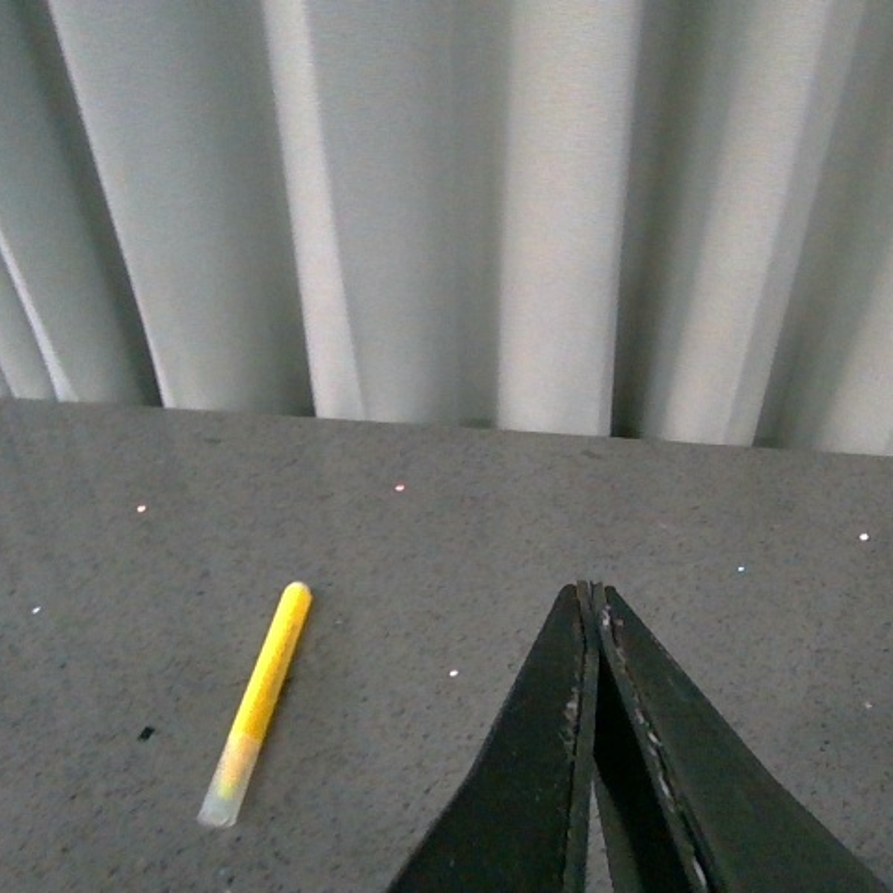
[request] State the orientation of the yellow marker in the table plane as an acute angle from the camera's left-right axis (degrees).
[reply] 83
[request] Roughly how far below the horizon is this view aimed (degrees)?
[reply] 32
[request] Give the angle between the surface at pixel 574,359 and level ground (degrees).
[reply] 84
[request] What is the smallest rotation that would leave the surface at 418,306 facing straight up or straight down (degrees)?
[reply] 86
